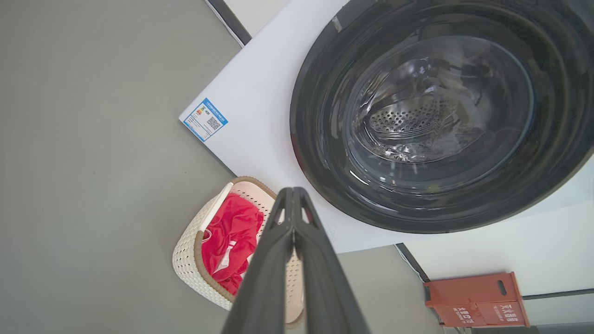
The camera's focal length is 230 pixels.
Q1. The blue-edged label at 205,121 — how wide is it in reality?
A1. 7 cm

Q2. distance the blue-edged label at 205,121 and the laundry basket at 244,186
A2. 18 cm

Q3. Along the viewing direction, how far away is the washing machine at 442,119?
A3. 42 cm

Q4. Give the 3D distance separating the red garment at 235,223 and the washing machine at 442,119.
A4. 46 cm

